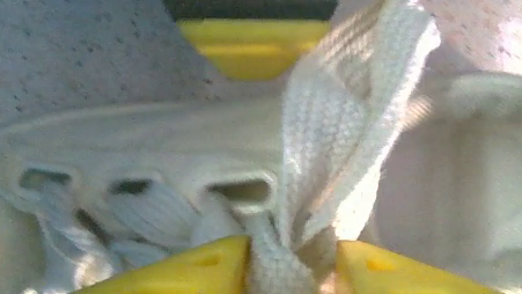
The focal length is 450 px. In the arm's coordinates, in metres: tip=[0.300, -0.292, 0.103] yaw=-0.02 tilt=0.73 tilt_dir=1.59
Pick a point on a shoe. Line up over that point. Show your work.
Shoe: pixel (519, 181)
Spot straight below the gripper: (293, 264)
Error right in the image ≈ 0.084 m
Error up in the image ≈ 0.023 m
Image right, in the arm's axes = (cos(yaw), sin(yaw)) = (cos(-0.02), sin(-0.02)) = (1.000, -0.020)
Image up, in the arm's axes = (-sin(yaw), cos(yaw)) = (0.020, 1.000)
Move = error right × image right + error up × image up = 0.084 × (1.000, -0.020) + 0.023 × (0.020, 1.000) = (0.084, 0.021) m
Target = tip + move = (0.300, -0.292) + (0.084, 0.021) = (0.384, -0.271) m
Distance to move = √(0.084² + 0.021²) = 0.087 m
Lined up to begin with (within 0.02 m)? 0.087 ≥ 0.02, so no
